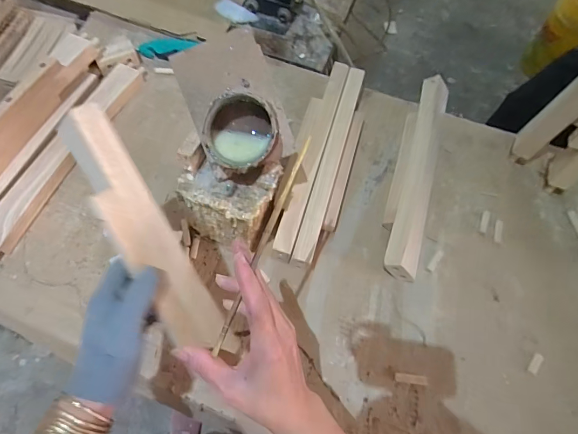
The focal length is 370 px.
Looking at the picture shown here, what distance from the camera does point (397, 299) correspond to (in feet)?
1.837

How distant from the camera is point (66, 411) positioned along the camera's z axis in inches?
11.15

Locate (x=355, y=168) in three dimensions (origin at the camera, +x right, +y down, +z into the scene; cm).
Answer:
(11.2, -8.3, 64.9)

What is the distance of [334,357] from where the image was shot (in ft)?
1.684

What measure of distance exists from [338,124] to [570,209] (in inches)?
16.17

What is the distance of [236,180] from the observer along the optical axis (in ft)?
1.561

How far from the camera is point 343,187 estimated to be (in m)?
0.602

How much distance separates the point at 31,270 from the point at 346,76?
60.6 centimetres

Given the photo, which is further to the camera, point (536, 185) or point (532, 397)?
point (536, 185)

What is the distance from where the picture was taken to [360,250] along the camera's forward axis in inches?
23.16

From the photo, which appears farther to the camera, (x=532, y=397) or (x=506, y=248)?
(x=506, y=248)

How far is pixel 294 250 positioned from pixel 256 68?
246mm

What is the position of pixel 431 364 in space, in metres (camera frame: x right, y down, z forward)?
(0.192, 0.202, 0.526)

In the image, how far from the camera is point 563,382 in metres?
0.530

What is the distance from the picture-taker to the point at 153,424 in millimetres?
1166

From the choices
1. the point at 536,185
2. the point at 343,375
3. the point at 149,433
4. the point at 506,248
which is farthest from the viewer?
the point at 149,433

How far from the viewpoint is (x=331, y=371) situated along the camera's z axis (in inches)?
19.92

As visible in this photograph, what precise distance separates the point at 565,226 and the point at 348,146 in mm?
372

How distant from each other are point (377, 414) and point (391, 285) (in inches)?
6.83

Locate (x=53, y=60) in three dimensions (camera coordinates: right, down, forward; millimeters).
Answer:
(-383, -255, 568)

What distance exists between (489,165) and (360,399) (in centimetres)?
45.5

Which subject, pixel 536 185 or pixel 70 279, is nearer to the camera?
pixel 70 279

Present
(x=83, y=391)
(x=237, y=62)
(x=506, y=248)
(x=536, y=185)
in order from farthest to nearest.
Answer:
(x=536, y=185)
(x=506, y=248)
(x=237, y=62)
(x=83, y=391)
